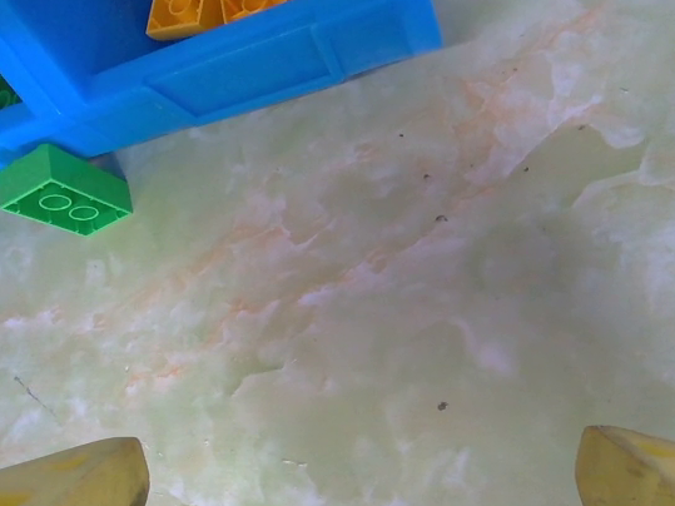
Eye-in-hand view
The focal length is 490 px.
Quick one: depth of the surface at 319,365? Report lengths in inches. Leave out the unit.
7.8
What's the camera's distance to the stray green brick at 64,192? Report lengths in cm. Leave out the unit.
22.4
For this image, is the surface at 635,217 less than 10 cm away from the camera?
no
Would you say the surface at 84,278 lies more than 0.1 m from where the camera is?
yes
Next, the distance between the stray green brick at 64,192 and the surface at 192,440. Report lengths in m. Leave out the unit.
0.125
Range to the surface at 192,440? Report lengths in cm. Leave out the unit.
21.0
